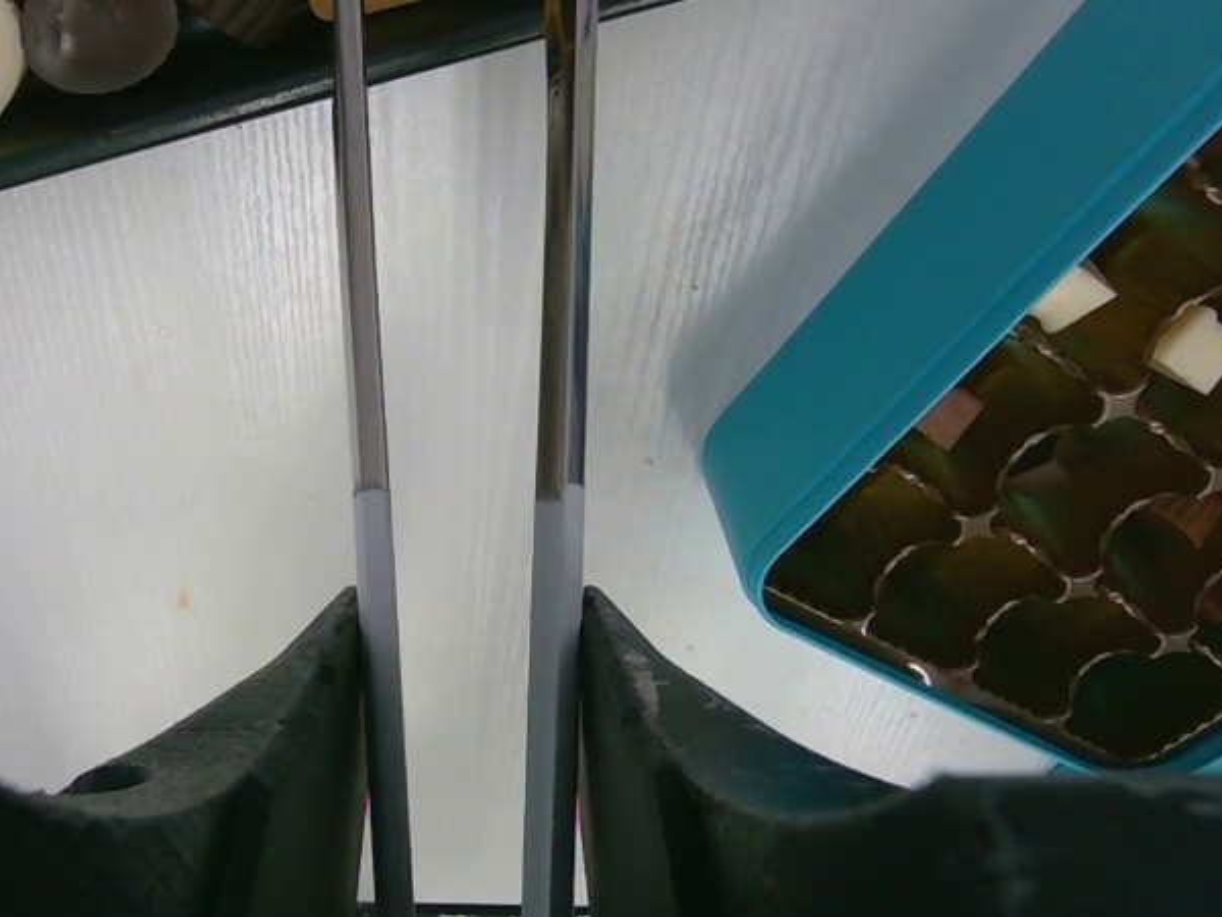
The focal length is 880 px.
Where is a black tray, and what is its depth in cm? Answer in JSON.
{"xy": [220, 82], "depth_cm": 18.7}
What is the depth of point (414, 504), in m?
0.28
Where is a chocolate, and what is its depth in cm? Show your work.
Position in the image: (94, 41)
Opposite edges: (23, 46), (174, 46)
Apparent span = 174 - 23 = 151 px
Actual span ~ 3.2 cm
Depth = focal length * actual span / apparent span = 880 * 3.2 / 151 = 18.6 cm
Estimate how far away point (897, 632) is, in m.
0.25
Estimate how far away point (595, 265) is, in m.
0.23
